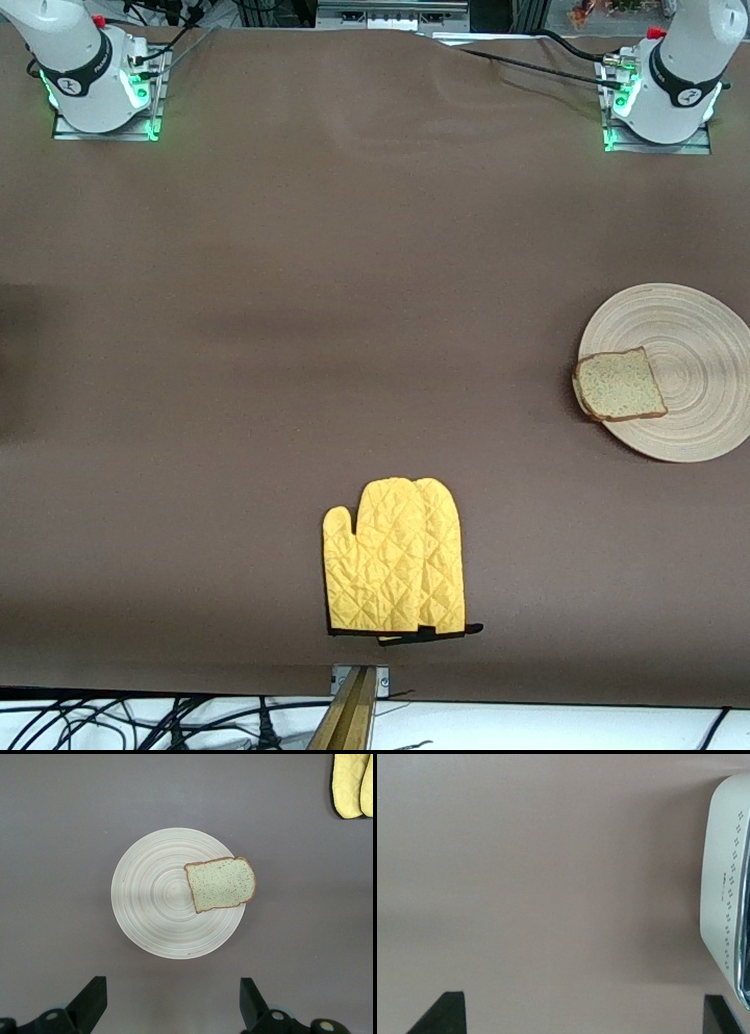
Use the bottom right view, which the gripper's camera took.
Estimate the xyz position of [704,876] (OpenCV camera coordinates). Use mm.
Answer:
(184, -22, 511)

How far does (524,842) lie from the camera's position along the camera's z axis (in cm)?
54.7

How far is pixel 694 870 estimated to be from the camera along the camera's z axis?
0.533 metres

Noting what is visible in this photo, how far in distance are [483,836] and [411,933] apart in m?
0.173

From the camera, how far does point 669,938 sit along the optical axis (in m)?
0.563

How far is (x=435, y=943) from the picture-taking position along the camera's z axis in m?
0.599

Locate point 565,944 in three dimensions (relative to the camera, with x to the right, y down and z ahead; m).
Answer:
(0.004, 0.070, 0.581)

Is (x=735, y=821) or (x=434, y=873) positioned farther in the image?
(x=434, y=873)

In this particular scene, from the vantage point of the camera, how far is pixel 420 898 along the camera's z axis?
0.583 m

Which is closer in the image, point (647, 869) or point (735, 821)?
point (735, 821)

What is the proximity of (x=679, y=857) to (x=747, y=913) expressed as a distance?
179mm

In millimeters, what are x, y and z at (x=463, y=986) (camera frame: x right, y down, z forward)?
(-141, 130, 613)

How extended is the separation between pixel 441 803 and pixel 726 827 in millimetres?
362

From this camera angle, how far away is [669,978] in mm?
579

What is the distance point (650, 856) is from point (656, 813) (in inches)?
2.24

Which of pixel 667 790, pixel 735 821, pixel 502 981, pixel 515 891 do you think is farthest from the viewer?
pixel 502 981

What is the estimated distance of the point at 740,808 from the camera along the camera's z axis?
376mm

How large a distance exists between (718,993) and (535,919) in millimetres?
285

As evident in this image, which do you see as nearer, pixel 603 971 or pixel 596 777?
pixel 596 777

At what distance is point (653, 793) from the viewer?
1.678 ft

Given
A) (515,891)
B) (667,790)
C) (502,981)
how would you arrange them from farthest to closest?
(502,981), (515,891), (667,790)

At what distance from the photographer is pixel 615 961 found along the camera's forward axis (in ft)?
1.903

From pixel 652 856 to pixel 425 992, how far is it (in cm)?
37.8
